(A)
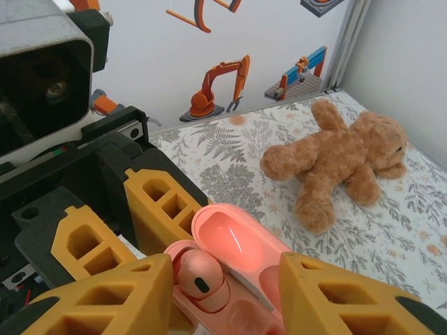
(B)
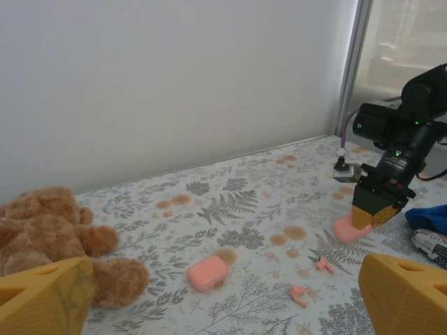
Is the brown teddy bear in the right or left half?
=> Left
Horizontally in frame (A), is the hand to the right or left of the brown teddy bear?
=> Left
